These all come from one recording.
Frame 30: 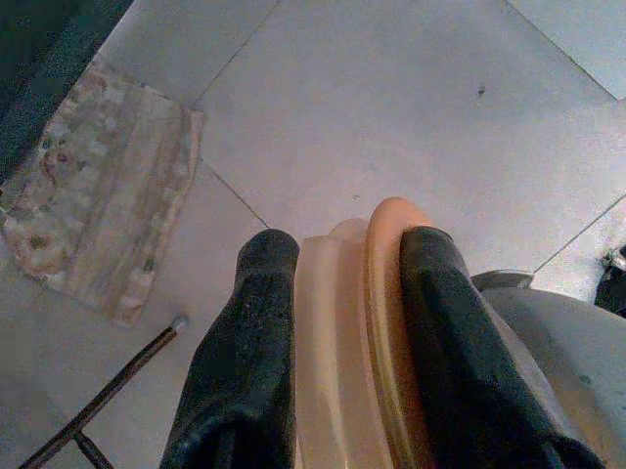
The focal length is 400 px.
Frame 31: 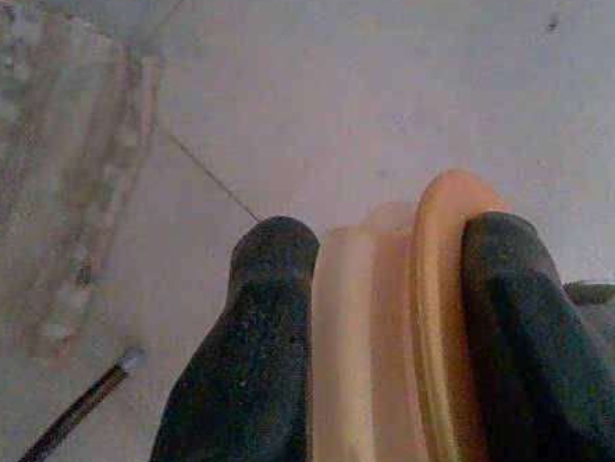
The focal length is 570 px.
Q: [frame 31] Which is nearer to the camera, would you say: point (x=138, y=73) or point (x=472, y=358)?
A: Point (x=472, y=358), by the look of it.
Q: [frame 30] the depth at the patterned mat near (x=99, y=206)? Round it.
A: The camera is 26 inches from the patterned mat near (x=99, y=206).
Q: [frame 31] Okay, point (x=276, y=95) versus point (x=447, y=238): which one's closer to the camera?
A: Going with point (x=447, y=238).
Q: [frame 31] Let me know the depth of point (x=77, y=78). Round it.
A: Close to 26 inches.
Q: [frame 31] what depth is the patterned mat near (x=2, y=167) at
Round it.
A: 26 inches, roughly.
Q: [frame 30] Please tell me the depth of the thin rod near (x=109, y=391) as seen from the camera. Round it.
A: Approximately 24 inches.
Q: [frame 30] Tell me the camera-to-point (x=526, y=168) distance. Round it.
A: About 23 inches.
